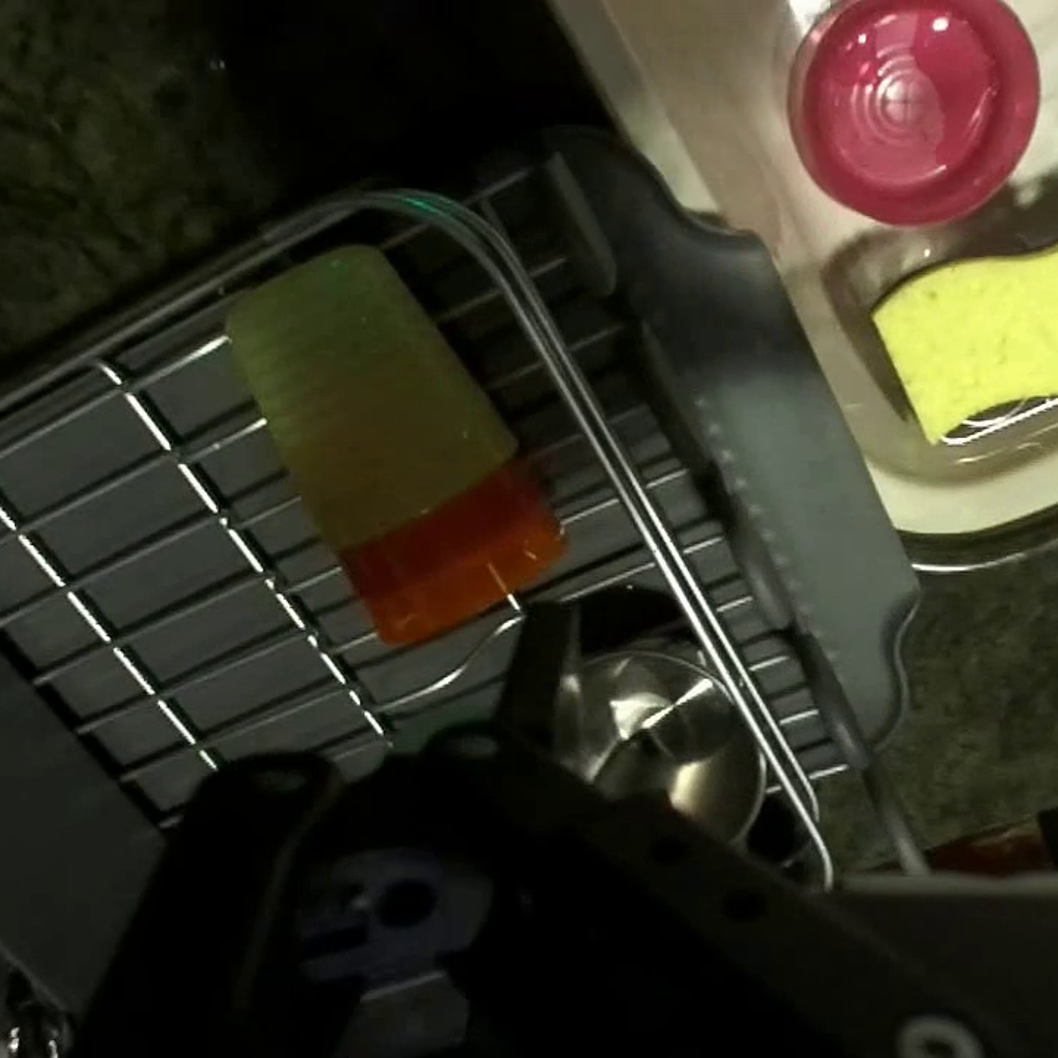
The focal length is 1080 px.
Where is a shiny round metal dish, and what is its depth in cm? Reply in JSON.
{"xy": [682, 741], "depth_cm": 43.5}
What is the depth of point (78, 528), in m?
0.459
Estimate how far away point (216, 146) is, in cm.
42.6
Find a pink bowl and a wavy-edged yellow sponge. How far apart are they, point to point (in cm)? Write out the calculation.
Pink bowl: at (916, 110), depth ≈ 58.6 cm
Wavy-edged yellow sponge: at (1029, 332), depth ≈ 47.5 cm
Gap in the image plane ≈ 14.3 cm
Depth gap = 58.6 − 47.5 = 11.1 cm
Straight-line distance = √(gap in the image plane² + depth gap²) = √(14.3² + 11.1²) = 18.1 cm
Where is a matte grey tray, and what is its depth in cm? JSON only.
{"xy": [810, 479], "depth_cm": 43.6}
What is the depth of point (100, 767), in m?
0.510
